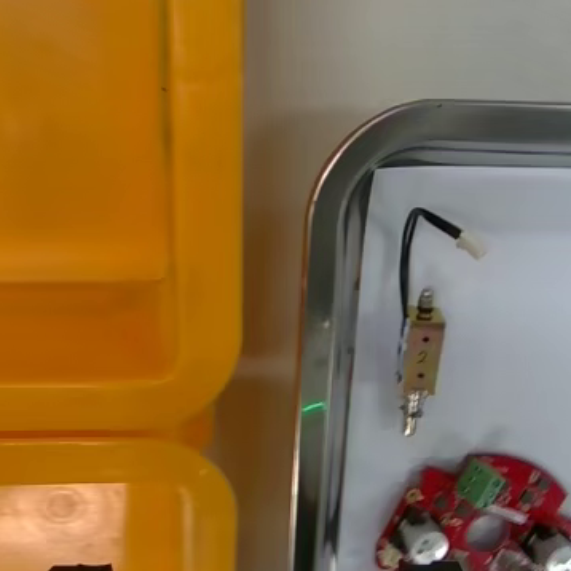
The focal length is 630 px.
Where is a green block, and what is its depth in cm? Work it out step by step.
Pixel: (479, 485)
Opposite edges: (469, 501), (490, 467)
Size in pixels = sqrt((490 - 469)^2 + (501 - 467)^2) = 40 px
Real size: about 1.6 cm
Depth = focal length * real size / size in pixels = 630 * 1.6 / 40 = 25.2 cm
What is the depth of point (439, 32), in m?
0.21
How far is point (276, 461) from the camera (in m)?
0.26
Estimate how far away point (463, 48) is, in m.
0.21
